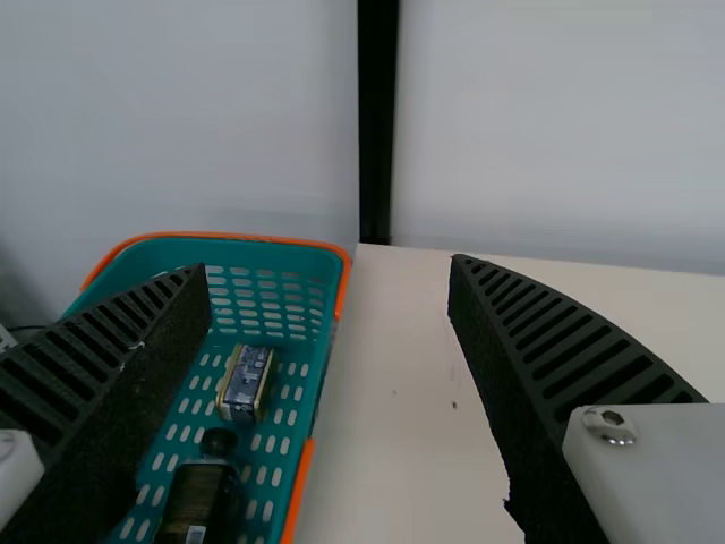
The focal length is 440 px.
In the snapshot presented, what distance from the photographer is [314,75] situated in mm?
489

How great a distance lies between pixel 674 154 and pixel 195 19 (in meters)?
0.55

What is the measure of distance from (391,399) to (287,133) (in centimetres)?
33.6

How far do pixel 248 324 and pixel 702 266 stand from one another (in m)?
0.61

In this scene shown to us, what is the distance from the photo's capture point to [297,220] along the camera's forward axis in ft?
2.06

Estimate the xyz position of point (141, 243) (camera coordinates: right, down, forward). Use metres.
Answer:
(-0.251, -0.025, 0.497)

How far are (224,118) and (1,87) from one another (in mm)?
292

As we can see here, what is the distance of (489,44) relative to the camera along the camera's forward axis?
455mm

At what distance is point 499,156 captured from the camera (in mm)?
530

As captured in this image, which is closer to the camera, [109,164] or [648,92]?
[648,92]

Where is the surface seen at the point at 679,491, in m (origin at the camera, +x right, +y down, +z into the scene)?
(0.043, 0.030, 0.059)

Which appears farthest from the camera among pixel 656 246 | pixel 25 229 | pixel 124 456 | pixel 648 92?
pixel 25 229

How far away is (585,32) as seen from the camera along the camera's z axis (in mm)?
439

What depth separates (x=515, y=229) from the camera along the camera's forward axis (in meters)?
0.59

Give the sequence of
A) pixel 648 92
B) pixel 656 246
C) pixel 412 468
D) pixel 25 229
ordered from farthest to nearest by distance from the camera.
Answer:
pixel 25 229 > pixel 656 246 > pixel 648 92 > pixel 412 468

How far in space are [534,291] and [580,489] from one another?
5.0cm

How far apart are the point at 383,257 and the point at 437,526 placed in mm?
304

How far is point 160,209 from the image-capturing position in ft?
2.15

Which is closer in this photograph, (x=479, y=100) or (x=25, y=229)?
(x=479, y=100)

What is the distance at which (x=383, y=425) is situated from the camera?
40.5 centimetres

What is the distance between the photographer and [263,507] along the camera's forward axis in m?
0.45

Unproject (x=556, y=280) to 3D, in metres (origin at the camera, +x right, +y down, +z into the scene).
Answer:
(0.234, 0.019, 0.531)

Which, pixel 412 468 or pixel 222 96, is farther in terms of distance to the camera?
pixel 222 96
